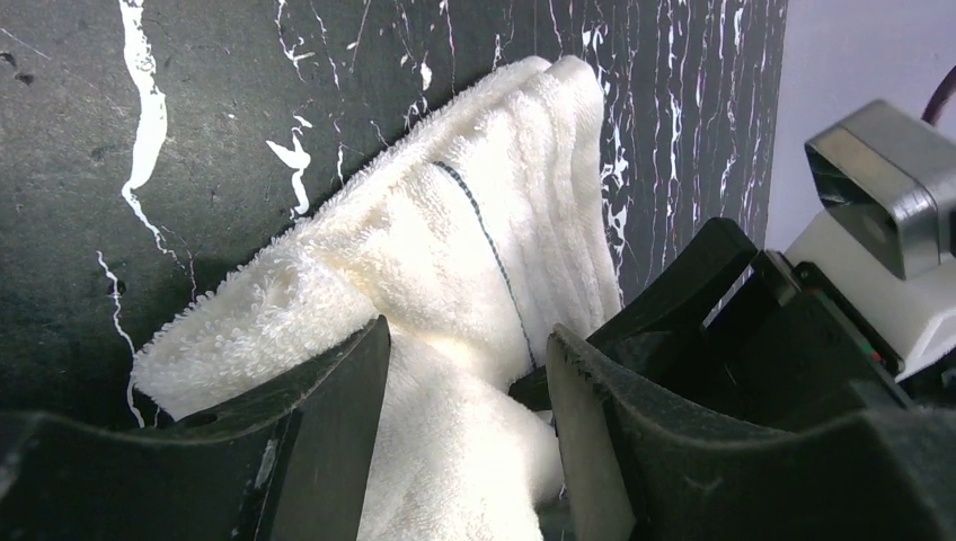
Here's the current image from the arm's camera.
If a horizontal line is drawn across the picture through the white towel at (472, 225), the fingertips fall below it.
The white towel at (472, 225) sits 4.4 centimeters from the gripper's fingertips.
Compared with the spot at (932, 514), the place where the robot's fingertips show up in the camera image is higher.
